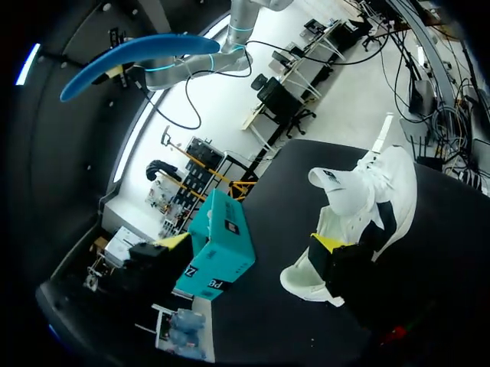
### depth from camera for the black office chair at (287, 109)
2344mm

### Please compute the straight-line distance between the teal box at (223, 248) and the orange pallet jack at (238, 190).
2397mm

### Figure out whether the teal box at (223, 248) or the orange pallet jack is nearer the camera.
The teal box

